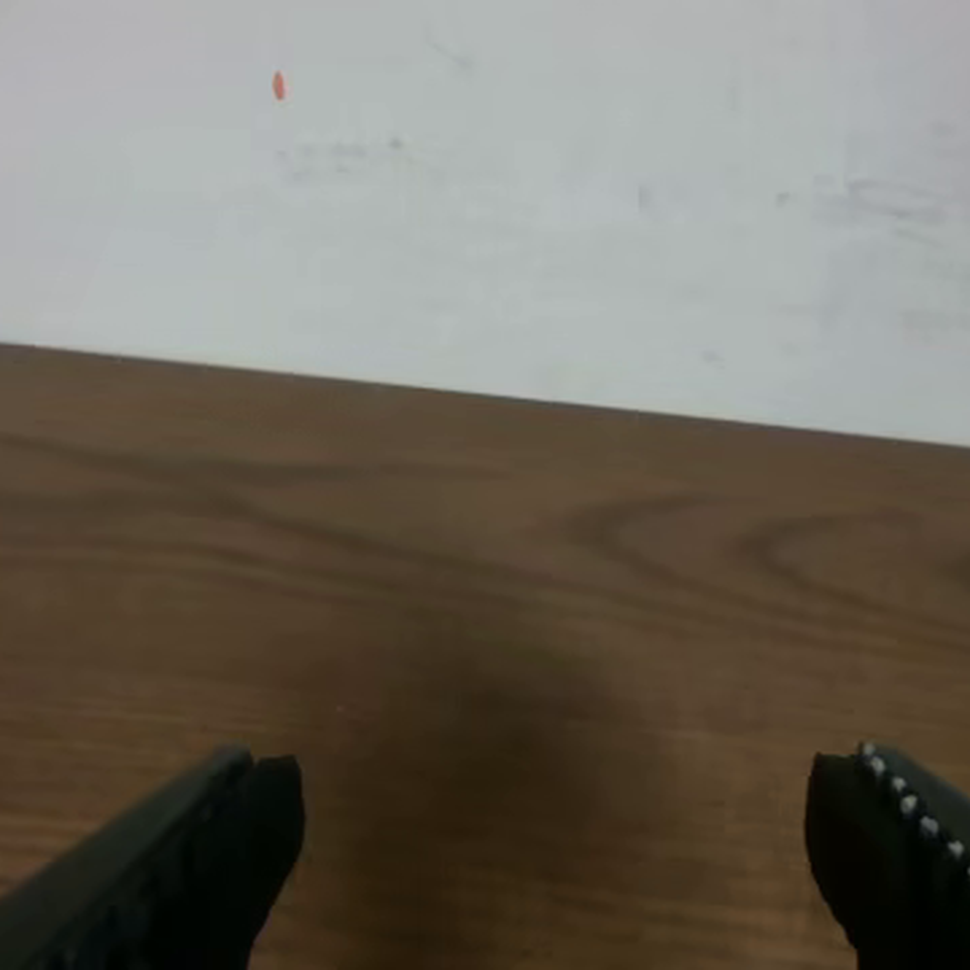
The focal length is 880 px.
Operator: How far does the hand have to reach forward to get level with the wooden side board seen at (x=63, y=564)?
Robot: The wooden side board seen at (x=63, y=564) is 28.7 cm ahead.
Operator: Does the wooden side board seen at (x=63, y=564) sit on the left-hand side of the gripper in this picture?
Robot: yes
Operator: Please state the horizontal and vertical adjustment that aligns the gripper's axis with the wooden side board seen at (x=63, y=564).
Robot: To line the gripper up with the wooden side board seen at (x=63, y=564) in its own frame, it should move 23.8 cm to the left and 14.5 cm down.
